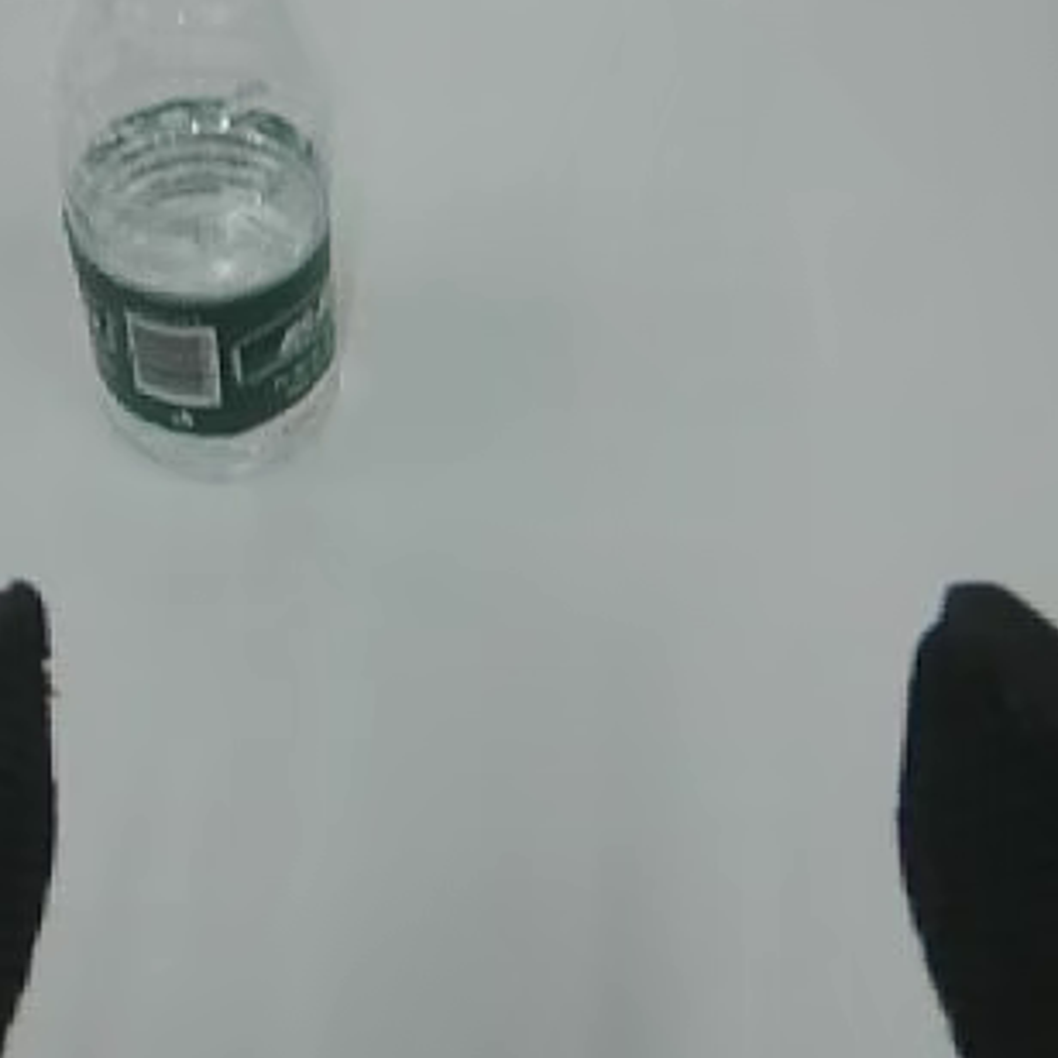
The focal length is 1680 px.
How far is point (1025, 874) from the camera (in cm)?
9.8
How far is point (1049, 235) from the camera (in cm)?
51.0
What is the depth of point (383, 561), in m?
0.420
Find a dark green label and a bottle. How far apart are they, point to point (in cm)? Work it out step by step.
Dark green label: at (218, 369), depth ~ 38.4 cm
Bottle: at (194, 104), depth ~ 34.2 cm
Difference across the image ~ 5.6 cm
Depth difference = 38.4 - 34.2 = 4.2 cm
Straight-line distance = sqrt(difference across the image**2 + depth difference**2) = sqrt(5.6**2 + 4.2**2) = 7.0 cm
